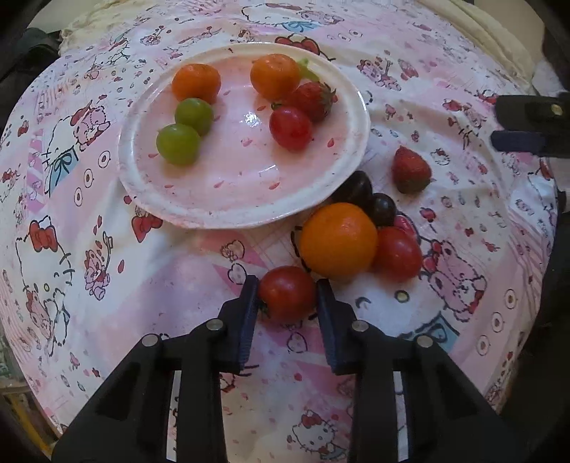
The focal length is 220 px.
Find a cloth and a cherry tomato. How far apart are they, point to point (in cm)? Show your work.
Cloth: at (106, 285), depth ≈ 10.9 cm
Cherry tomato: at (288, 294), depth ≈ 10.4 cm
Offset across the image ≈ 12.4 cm
Depth offset = 10.9 − 10.4 = 0.5 cm
Total distance = √(offset across the image² + depth offset²) = √(12.4² + 0.5²) = 12.4 cm
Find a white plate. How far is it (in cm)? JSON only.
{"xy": [356, 149], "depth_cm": 13.2}
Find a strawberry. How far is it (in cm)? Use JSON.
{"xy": [410, 171], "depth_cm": 13.1}
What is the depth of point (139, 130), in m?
0.137
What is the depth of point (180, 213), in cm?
11.5
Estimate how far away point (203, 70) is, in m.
0.138
